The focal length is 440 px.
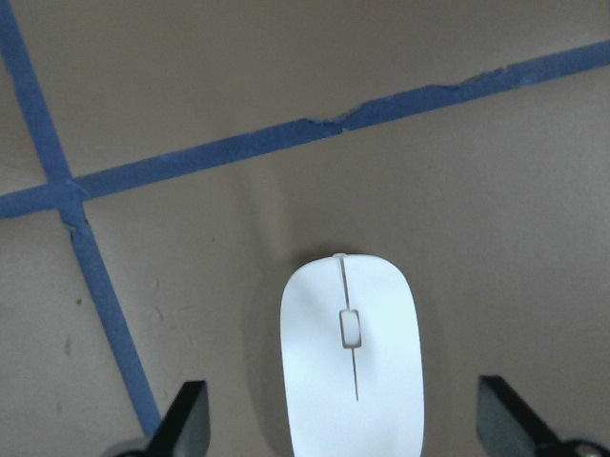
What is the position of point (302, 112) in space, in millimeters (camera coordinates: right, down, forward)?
(-3, -47, 183)

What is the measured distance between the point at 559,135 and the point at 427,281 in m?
0.087

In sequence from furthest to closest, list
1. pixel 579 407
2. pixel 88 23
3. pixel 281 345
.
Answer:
pixel 579 407 > pixel 281 345 > pixel 88 23

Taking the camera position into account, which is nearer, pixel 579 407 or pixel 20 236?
pixel 20 236

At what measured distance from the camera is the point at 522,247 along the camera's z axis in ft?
0.668

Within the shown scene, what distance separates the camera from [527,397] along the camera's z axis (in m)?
0.221

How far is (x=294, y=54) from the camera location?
178 mm

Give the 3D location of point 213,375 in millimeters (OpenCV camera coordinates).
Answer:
(-45, 70, 205)

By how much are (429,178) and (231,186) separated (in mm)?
86

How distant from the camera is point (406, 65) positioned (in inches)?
7.19

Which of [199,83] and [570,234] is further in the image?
[570,234]

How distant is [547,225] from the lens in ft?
0.664

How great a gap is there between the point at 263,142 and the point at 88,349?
0.399ft

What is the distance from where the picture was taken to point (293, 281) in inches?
7.21

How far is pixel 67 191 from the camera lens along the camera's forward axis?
0.182 meters

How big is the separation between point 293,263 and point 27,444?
0.498 feet

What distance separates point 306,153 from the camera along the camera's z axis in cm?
18.7

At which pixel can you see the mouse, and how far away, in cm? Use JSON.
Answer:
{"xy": [350, 370], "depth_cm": 18.7}
